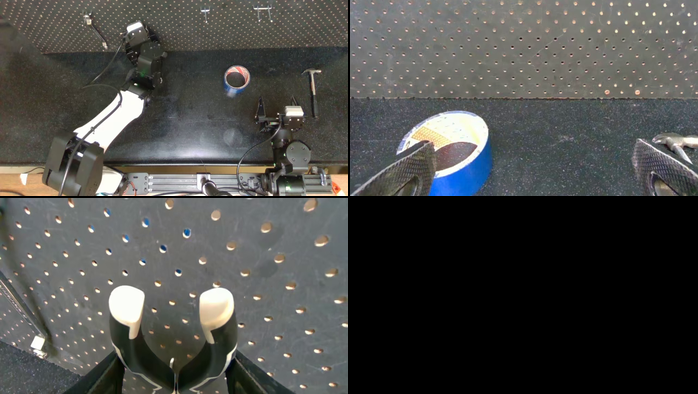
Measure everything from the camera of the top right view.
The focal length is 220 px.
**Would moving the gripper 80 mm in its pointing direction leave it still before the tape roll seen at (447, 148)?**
yes

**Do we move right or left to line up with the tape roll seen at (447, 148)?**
Left, judging by the image.

